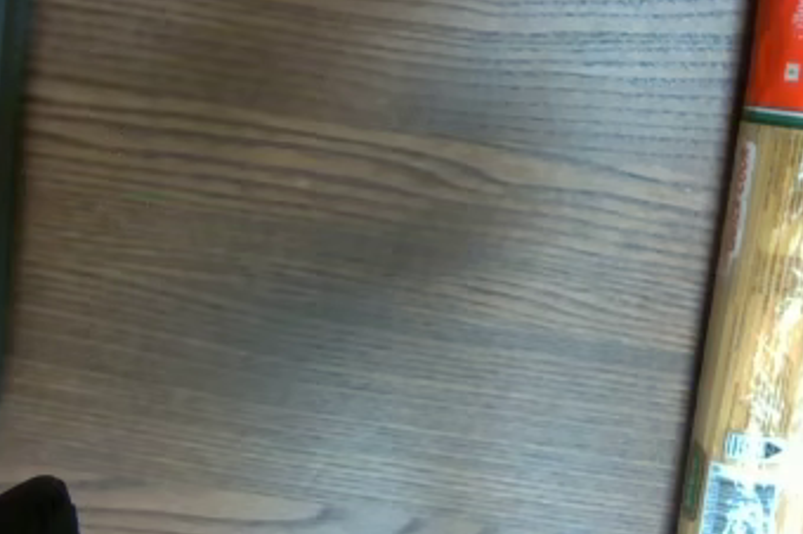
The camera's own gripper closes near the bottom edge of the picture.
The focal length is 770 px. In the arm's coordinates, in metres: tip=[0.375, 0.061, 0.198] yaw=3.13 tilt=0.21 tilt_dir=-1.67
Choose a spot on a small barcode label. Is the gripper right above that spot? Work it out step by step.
Small barcode label: pixel (738, 528)
Going straight down, the gripper lands at: (459, 208)
Error right in the image ≈ 0.110 m
Error up in the image ≈ -0.121 m
Image right, in the arm's axes = (cos(yaw), sin(yaw)) = (cos(3.13), sin(3.13)) = (-1.000, 0.012)
Image up, in the arm's axes = (-sin(yaw), cos(yaw)) = (-0.012, -1.000)
Move = error right × image right + error up × image up = 0.110 × (-1.000, 0.012) + (-0.121) × (-0.012, -1.000) = (-0.109, 0.122) m
New position = tip + move = (0.375, 0.061) + (-0.109, 0.122) = (0.266, 0.183) m
Distance to move = √((-0.109)² + 0.122²) = 0.164 m
Lined up (within 0.02 m)? 0.164 ≥ 0.02, so no
